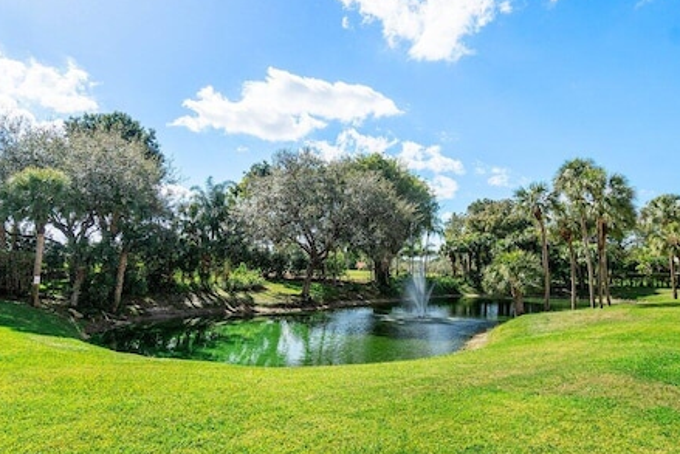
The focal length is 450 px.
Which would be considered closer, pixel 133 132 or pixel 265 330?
pixel 265 330

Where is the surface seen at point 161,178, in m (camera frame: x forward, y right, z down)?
(27.60, -11.15, -3.00)

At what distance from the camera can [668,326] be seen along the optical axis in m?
16.4

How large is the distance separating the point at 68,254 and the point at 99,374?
18151 mm

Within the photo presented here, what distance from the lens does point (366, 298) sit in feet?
144

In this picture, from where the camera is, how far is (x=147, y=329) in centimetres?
2338

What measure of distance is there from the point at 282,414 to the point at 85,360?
6625 millimetres

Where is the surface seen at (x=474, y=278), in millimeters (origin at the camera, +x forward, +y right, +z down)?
(55058, 15853, 6042)

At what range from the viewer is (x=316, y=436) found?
5709 millimetres

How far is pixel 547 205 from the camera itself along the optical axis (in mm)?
29618

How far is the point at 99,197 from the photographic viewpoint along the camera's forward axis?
23376mm

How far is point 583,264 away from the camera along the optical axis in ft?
161

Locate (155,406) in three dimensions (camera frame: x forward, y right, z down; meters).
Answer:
(6.60, -2.74, 2.66)

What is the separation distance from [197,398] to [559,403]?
560cm

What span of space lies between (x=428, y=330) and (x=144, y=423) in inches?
805

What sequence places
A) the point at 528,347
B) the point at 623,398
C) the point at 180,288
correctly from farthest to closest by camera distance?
the point at 180,288 → the point at 528,347 → the point at 623,398

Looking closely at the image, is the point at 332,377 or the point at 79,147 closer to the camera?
the point at 332,377

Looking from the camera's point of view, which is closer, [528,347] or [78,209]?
[528,347]

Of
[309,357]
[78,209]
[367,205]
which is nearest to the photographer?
[309,357]

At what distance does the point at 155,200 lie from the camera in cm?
2596

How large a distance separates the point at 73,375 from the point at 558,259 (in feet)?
164

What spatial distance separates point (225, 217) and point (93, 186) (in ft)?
42.4

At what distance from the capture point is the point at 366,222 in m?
38.0
